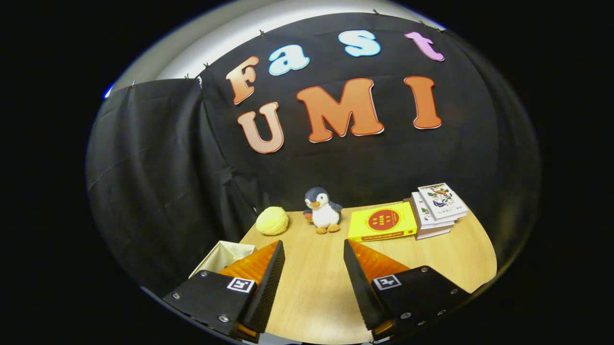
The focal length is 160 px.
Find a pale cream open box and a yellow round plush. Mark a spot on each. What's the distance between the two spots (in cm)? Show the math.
Pale cream open box: at (225, 254), depth ≈ 49.4 cm
Yellow round plush: at (272, 221), depth ≈ 68.5 cm
Gap in the image plane ≈ 20.7 cm
Depth gap = 68.5 − 49.4 = 19.1 cm
Total distance = √(gap in the image plane² + depth gap²) = √(20.7² + 19.1²) = 28.2 cm
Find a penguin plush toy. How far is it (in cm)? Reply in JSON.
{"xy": [323, 211], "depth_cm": 64.3}
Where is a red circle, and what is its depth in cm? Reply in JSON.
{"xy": [382, 222], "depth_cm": 53.5}
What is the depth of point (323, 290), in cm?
36.9
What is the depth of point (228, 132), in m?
0.947
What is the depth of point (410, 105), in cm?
52.9
